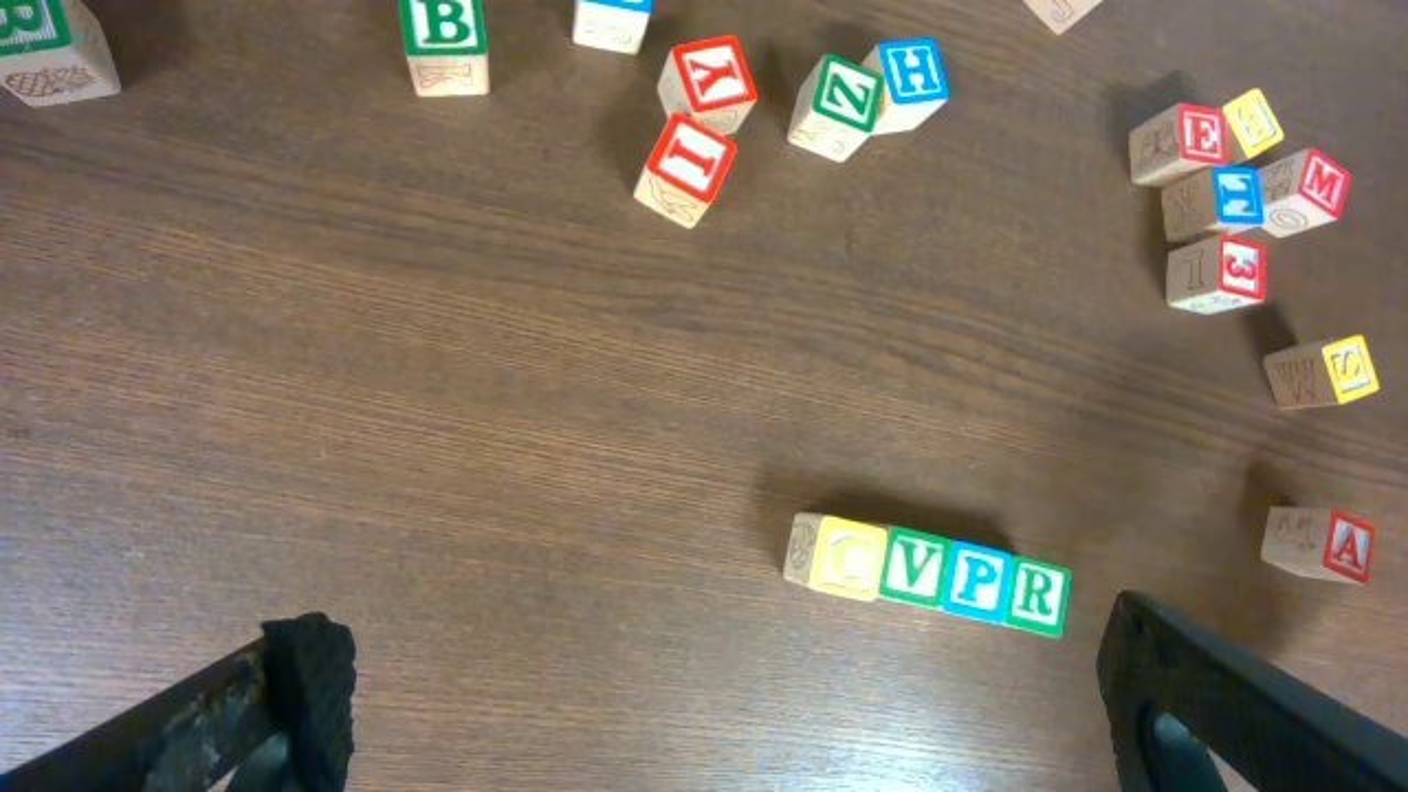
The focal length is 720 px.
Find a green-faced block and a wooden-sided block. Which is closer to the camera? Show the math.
Green-faced block: pixel (916, 553), depth ~ 29.6 cm
Wooden-sided block: pixel (1316, 542), depth ~ 35.5 cm
Comparison: 29.6 < 35.5
Closer: green-faced block
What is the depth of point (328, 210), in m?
0.282
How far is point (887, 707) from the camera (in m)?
0.318
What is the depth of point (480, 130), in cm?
30.1
